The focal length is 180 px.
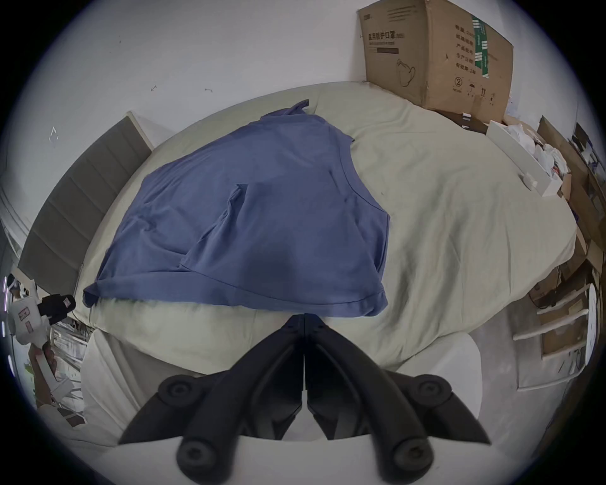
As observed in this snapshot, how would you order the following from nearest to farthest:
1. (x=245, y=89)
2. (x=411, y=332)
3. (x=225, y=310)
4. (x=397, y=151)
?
(x=411, y=332) → (x=225, y=310) → (x=397, y=151) → (x=245, y=89)

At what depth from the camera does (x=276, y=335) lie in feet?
0.269

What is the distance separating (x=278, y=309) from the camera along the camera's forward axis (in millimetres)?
163

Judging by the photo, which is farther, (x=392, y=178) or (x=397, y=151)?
(x=397, y=151)

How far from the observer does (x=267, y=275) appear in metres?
0.182

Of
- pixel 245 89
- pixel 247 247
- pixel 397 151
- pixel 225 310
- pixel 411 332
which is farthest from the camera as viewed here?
pixel 245 89

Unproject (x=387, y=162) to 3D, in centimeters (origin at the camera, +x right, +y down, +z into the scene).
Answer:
(14.2, -13.5, 25.9)

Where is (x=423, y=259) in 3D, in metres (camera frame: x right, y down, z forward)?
(0.132, 0.018, 0.167)

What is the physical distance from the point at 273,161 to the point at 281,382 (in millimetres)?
325

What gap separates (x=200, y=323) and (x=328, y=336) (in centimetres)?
17.1

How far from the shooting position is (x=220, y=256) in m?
0.205

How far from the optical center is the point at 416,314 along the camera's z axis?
14.1 cm

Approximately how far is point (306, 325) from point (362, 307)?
0.077 metres

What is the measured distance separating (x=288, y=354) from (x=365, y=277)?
0.364 feet

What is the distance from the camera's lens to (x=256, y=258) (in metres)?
0.195

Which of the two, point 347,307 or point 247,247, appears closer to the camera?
point 347,307

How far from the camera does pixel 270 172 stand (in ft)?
0.944

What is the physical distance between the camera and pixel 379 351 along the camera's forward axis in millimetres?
134

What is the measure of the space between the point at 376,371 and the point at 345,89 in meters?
0.921

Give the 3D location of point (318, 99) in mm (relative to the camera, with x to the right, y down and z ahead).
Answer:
(57, -532, 527)

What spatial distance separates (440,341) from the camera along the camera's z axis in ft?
0.397

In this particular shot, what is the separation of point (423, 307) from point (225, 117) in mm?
936

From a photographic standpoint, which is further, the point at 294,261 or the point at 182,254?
the point at 182,254
